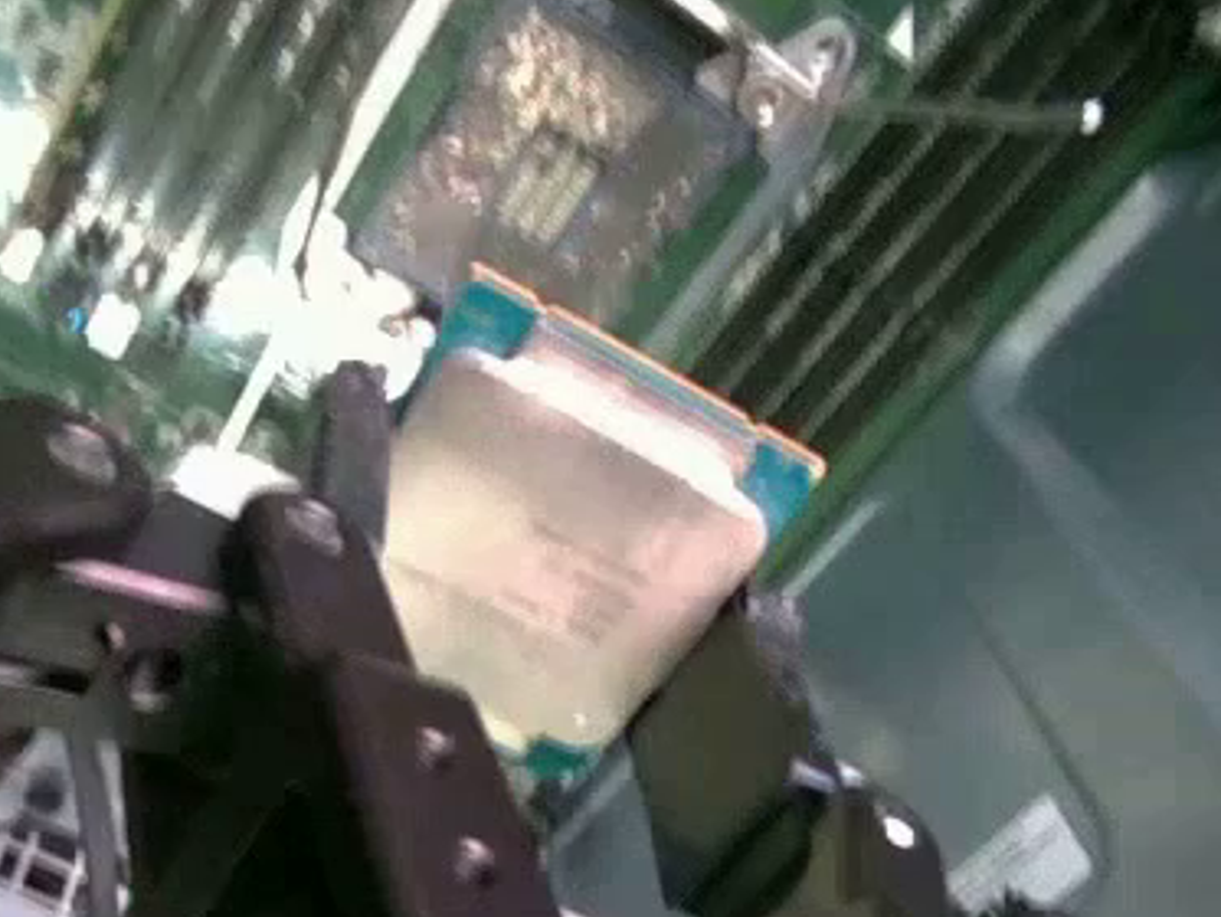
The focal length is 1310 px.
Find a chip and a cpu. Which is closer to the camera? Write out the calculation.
Chip: pixel (561, 145), depth ~ 23.7 cm
Cpu: pixel (574, 532), depth ~ 14.2 cm
Compare the depths: 14.2 < 23.7
Closer: cpu
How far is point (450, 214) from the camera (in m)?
0.24
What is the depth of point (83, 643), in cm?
10.1
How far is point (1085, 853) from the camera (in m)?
0.18
